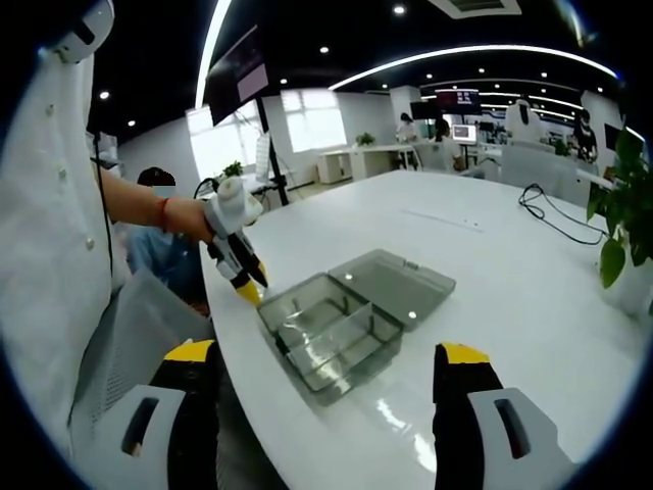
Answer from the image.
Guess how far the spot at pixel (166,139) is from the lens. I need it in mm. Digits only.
3406
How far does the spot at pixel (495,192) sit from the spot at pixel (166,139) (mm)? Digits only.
5596
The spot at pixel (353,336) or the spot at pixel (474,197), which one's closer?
spot at pixel (353,336)
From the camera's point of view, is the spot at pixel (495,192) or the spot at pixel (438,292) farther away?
spot at pixel (495,192)
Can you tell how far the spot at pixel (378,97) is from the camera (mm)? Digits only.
5391
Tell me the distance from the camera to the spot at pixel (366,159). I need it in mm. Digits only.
3727
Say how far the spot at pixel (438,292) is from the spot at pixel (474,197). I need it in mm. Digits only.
580
